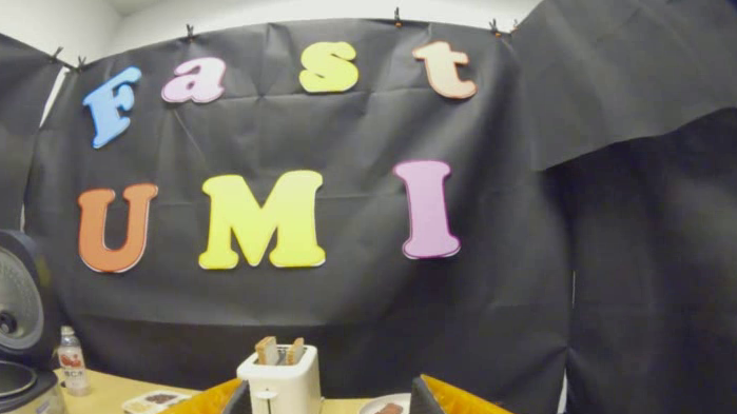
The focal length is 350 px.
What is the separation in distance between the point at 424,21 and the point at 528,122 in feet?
2.098

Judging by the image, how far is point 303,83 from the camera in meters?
1.087

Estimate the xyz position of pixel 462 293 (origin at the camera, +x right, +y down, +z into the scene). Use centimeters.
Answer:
(27.6, 27.3, 92.5)

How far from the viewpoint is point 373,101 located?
1.084 metres

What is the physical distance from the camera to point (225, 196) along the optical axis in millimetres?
969

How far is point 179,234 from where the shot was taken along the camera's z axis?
2.993 ft

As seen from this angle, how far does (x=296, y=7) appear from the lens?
133.7 centimetres

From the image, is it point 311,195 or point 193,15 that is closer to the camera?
point 311,195

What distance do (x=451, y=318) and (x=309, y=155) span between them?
0.694m

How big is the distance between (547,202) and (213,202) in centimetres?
105.3

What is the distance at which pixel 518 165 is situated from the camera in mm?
1037

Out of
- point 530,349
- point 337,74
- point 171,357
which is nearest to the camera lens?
point 171,357

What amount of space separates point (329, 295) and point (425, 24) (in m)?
1.245

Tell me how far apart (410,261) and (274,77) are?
0.834 metres

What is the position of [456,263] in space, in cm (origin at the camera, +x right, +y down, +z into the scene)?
(25.6, 18.0, 94.9)

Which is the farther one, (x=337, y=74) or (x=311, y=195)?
(x=337, y=74)

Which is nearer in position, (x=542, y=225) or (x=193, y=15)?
(x=542, y=225)

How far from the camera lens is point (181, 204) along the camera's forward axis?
0.942 metres

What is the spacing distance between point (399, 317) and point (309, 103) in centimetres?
80.4

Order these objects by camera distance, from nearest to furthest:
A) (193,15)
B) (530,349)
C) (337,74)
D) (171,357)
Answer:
1. (171,357)
2. (530,349)
3. (337,74)
4. (193,15)

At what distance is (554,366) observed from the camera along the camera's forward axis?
2.807ft

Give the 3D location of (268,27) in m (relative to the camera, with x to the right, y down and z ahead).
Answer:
(-0.366, -0.838, 1.149)

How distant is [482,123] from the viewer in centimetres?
105.7
